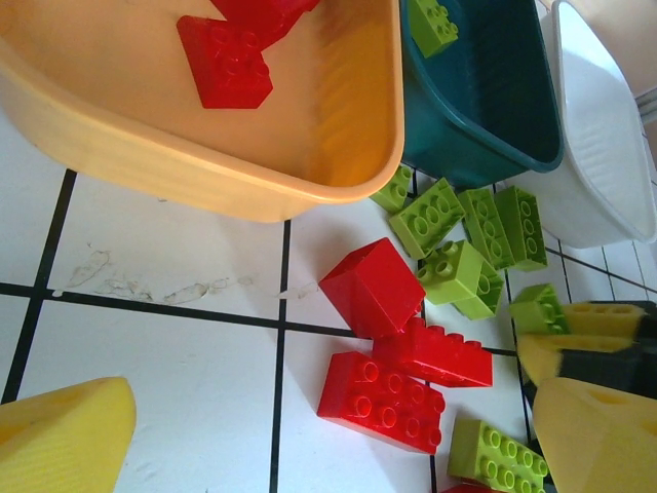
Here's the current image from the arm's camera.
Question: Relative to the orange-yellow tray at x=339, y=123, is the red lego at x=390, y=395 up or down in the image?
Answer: down

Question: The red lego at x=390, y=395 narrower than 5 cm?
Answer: yes

